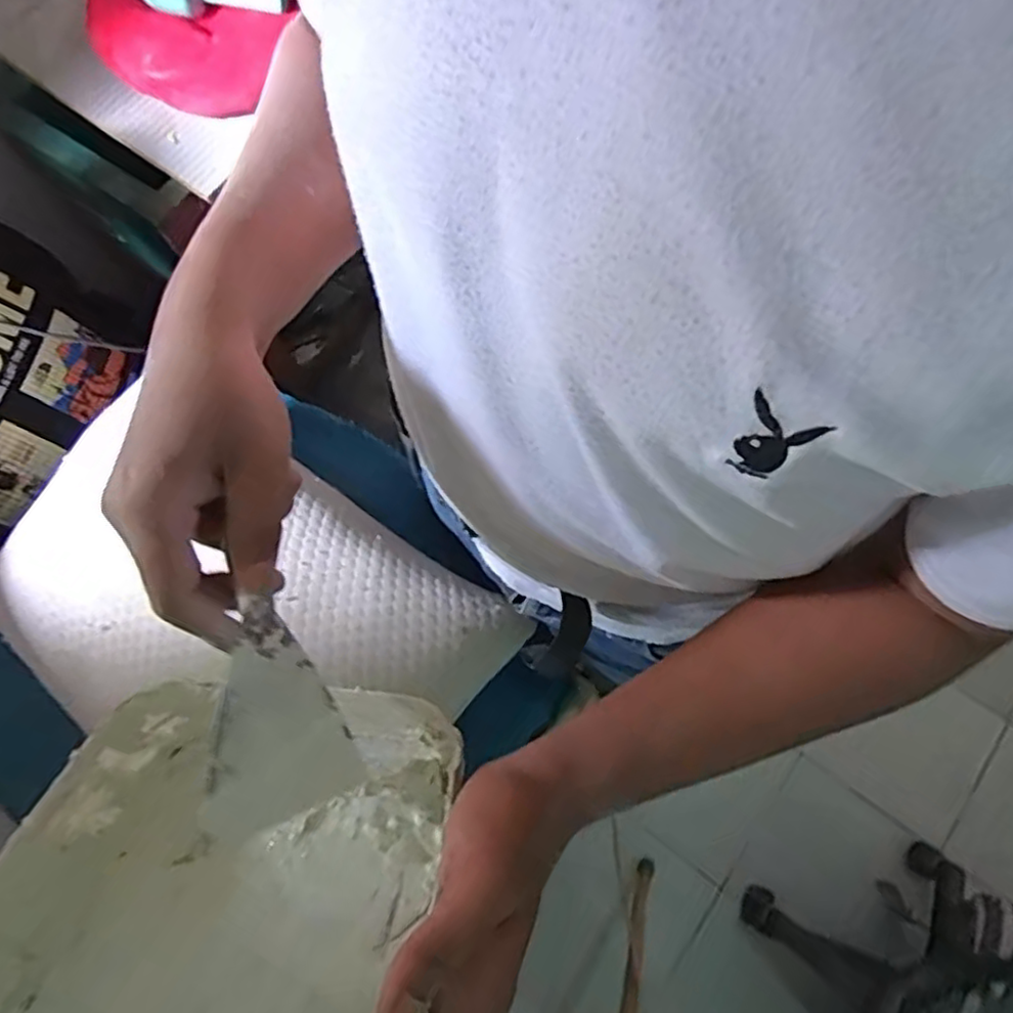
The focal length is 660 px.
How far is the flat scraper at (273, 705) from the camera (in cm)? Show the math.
Edges: (249, 595), (247, 840)
Physical size ≈ 11.2 cm
Apparent size = √((249 − 247)² + (840 − 595)²) = 245 px
Depth = focal length × physical size / apparent size = 660 × 11.2 / 245 = 30.2 cm
